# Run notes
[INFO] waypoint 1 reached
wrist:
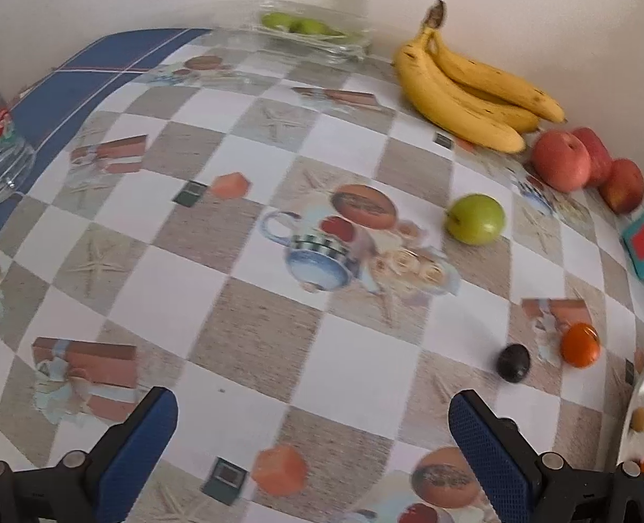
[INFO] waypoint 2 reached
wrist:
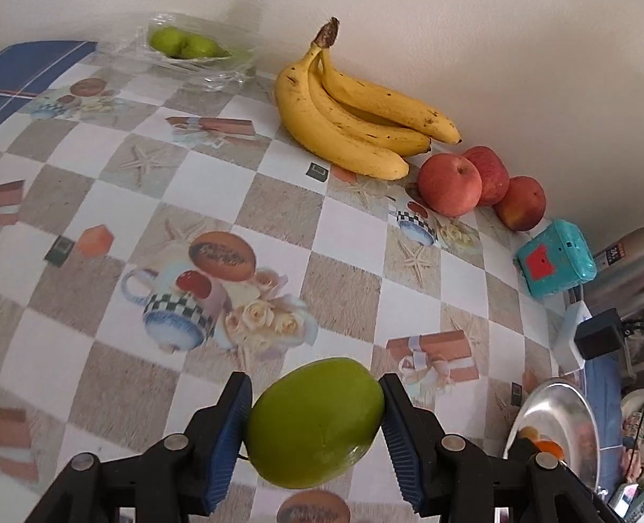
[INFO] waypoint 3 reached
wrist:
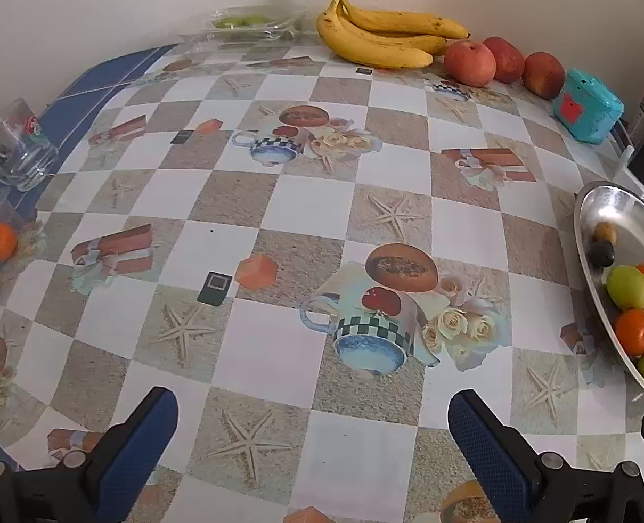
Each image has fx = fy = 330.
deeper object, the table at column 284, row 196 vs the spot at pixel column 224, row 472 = the table at column 284, row 196
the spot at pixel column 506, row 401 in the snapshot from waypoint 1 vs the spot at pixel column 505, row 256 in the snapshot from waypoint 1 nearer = the spot at pixel column 506, row 401 in the snapshot from waypoint 1
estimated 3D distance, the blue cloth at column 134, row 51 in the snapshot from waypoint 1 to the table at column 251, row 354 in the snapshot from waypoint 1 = 49.7 cm
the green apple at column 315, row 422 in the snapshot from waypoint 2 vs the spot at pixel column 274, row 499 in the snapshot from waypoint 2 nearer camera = the green apple at column 315, row 422 in the snapshot from waypoint 2
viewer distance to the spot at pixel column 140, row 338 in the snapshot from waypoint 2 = 19.1 cm
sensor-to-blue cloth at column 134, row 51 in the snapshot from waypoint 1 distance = 37.1 cm
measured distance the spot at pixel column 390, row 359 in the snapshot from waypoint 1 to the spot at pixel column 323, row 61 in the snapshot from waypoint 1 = 36.8 cm
